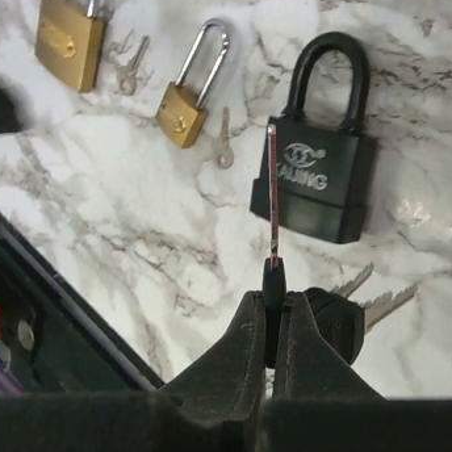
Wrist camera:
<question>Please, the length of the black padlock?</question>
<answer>around 9.0 centimeters</answer>
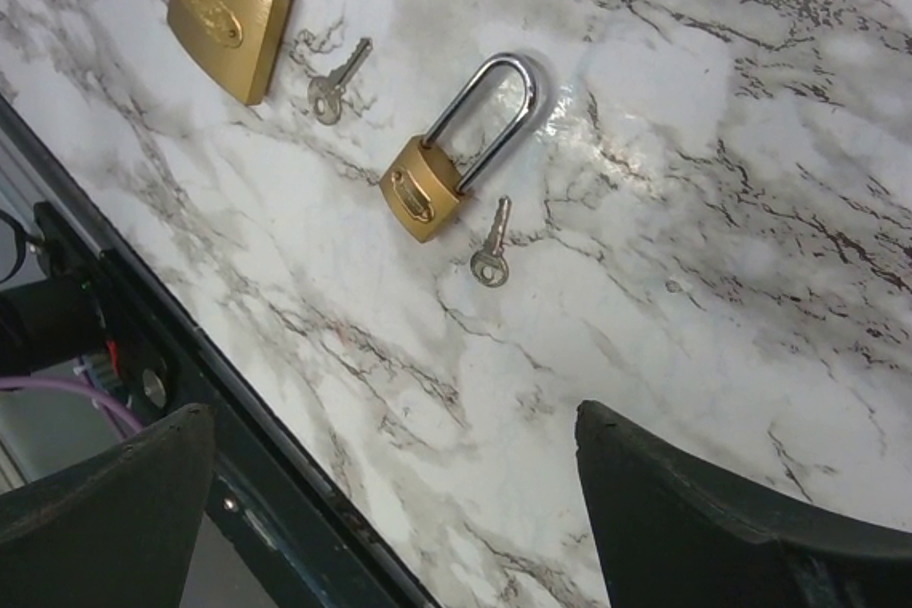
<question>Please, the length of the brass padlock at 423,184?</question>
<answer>around 7.1 centimeters</answer>
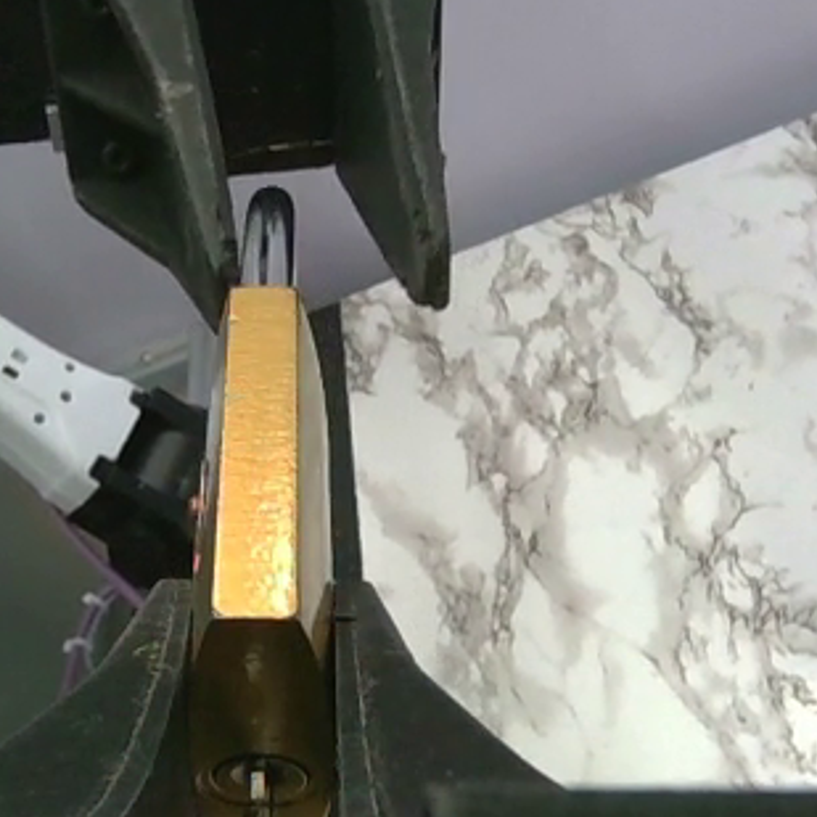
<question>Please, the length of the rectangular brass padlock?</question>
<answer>around 5.7 centimeters</answer>
